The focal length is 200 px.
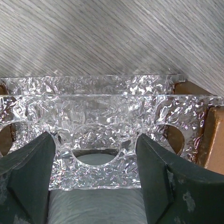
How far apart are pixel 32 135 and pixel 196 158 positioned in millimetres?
116

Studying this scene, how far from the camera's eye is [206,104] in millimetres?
133

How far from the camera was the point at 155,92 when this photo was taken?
0.645 feet

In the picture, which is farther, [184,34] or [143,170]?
[184,34]

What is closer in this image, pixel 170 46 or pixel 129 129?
pixel 129 129

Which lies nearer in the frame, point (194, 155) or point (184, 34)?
point (194, 155)

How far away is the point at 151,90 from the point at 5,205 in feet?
0.517

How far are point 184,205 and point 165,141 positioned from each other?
85 millimetres

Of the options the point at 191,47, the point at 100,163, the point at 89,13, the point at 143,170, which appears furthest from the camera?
the point at 191,47

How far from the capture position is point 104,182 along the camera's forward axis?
0.498ft

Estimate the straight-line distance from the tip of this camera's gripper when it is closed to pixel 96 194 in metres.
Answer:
0.053

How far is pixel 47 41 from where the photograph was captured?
0.560 feet

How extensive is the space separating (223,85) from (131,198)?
14.1cm

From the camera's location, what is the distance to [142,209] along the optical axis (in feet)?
0.564

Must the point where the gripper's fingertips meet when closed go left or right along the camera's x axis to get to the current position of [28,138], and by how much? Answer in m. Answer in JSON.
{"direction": "left", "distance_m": 0.043}

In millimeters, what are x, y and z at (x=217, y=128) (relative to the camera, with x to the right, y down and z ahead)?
(66, 10, 130)

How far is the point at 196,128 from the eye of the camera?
0.455 feet

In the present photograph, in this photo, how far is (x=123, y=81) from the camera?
0.617ft

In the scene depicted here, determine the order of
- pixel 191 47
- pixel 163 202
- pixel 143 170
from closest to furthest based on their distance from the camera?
pixel 163 202 < pixel 143 170 < pixel 191 47

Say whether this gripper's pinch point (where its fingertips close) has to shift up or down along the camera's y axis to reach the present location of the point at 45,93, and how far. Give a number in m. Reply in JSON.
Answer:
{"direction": "up", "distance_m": 0.035}

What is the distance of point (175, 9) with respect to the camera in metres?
0.173

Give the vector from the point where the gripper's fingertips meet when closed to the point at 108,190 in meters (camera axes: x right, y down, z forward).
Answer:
(0.010, 0.048, 0.020)

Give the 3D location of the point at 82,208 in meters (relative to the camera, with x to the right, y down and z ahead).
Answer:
(-0.023, 0.075, 0.156)

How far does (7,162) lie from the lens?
83 mm

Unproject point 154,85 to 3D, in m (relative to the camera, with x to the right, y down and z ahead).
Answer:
(0.040, -0.025, 0.194)

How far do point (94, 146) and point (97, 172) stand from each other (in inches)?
0.87
